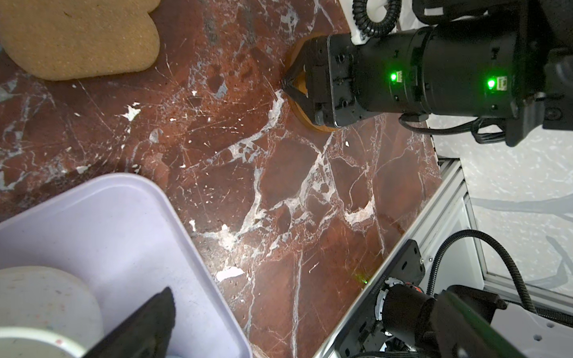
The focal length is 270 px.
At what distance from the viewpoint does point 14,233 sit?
18.4 cm

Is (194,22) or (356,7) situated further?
(194,22)

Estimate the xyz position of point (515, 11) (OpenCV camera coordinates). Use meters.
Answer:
(0.115, -0.079, 0.122)

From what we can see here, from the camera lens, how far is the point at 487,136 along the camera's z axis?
0.17 metres

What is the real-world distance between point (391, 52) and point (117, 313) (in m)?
0.27

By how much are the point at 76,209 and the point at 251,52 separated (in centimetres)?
19.0

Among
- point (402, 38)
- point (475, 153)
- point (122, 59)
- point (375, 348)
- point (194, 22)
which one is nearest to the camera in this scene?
point (402, 38)

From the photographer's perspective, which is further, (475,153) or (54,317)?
(475,153)

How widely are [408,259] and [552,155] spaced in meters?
0.29

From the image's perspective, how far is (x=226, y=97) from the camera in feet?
0.84

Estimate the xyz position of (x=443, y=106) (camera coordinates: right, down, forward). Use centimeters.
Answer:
(10.0, -4.4, 16.2)

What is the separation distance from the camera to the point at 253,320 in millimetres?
287

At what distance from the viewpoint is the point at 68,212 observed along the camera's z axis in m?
0.20

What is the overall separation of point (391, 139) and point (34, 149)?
0.40m

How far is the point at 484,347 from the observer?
69 millimetres

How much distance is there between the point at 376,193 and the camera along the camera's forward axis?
0.39 meters

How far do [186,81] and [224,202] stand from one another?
0.11 m

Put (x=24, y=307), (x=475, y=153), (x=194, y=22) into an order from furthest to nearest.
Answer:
(x=475, y=153), (x=194, y=22), (x=24, y=307)

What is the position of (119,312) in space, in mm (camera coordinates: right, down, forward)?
(-124, 92, 219)

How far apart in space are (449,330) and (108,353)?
0.314 feet

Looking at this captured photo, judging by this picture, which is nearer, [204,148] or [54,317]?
[54,317]

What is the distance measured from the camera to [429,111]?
17.5cm

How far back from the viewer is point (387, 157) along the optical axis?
0.40 m
